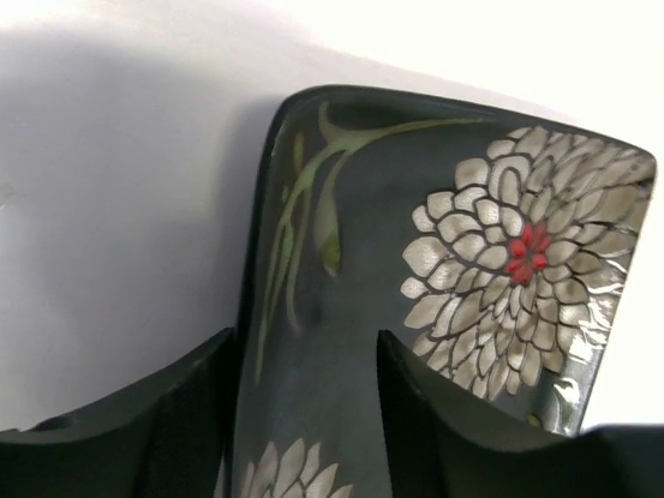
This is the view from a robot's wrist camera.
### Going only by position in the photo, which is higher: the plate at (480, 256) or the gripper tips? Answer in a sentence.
In the photo, the plate at (480, 256) appears higher than the gripper tips.

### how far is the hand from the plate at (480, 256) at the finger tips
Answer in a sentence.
Distance from the claw tips to the plate at (480, 256) is estimated at 8.4 centimeters.

